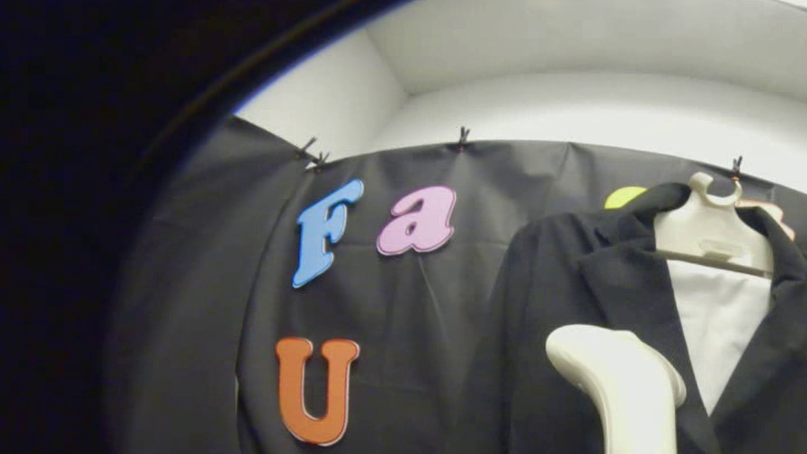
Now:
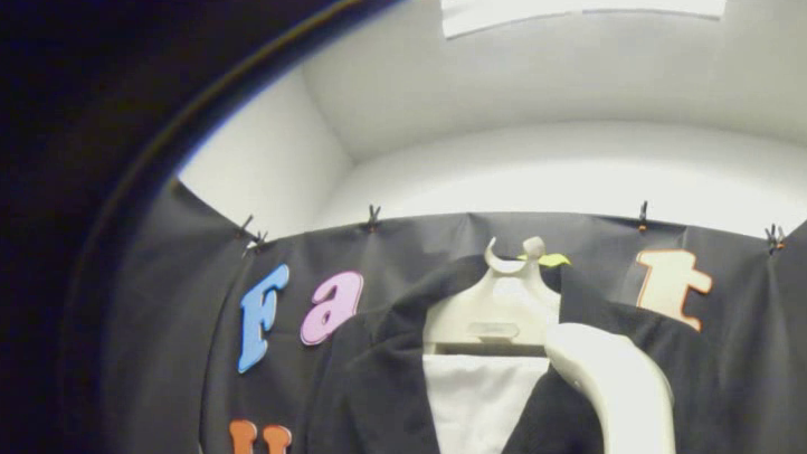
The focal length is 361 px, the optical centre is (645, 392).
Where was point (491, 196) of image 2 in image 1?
[581, 131]
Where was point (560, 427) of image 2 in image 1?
[793, 331]
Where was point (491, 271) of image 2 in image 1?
[698, 199]
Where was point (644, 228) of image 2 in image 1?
[737, 179]
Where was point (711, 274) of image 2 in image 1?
[794, 229]
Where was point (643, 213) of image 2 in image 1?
[736, 166]
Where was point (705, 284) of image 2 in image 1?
[789, 238]
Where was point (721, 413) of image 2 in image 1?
out of view
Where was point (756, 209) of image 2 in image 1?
out of view
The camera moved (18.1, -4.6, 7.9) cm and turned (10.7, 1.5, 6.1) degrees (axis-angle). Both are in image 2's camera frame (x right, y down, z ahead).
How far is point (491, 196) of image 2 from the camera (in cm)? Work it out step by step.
Same point in image 1: (581, 131)
Lens distortion: too large to triangulate
Depth ≈ 82.4 cm
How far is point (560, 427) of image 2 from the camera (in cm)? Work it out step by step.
Same point in image 1: (793, 331)
Lens distortion: too large to triangulate
Depth ≈ 24.0 cm
